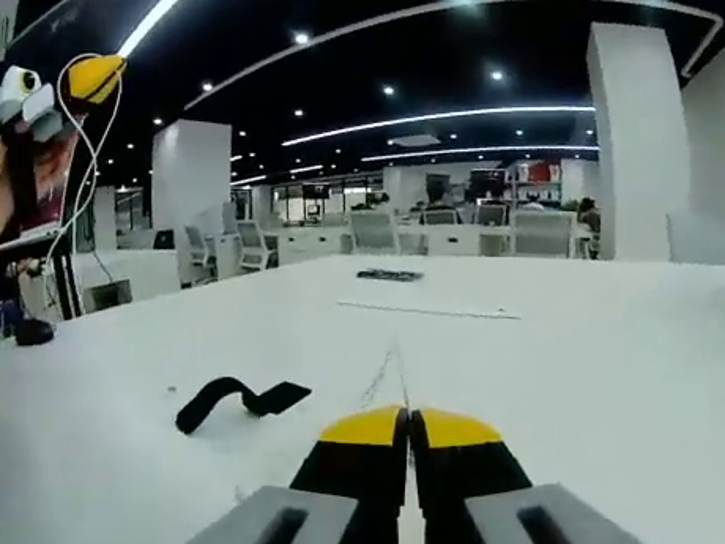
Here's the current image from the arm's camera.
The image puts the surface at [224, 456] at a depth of 19 centimetres.
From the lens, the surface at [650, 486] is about 11 centimetres away.
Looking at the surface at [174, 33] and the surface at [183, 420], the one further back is the surface at [174, 33].
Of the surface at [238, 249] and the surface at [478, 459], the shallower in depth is the surface at [478, 459].
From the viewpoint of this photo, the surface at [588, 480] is 13 centimetres away.
